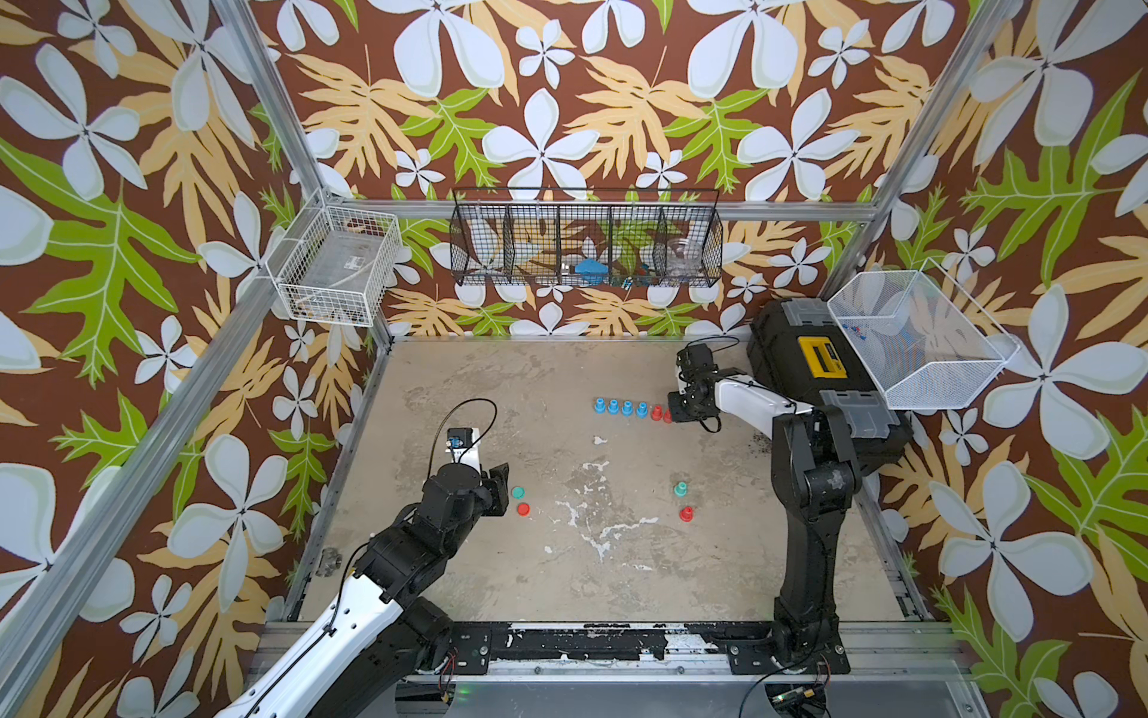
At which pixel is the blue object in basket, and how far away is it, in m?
(591, 270), 0.964 m
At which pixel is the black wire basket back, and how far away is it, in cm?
(519, 238), 100.2 cm
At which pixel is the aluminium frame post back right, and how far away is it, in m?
(891, 195), 0.911 m
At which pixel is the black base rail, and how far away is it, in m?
(738, 648), 0.757 m
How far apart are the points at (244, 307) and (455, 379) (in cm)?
50.6
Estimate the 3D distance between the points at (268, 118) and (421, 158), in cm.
26.3
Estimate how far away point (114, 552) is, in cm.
48.2
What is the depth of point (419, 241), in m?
1.030
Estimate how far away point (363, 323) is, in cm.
82.6
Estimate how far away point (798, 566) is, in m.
0.623
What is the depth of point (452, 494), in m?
0.538
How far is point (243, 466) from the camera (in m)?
0.730
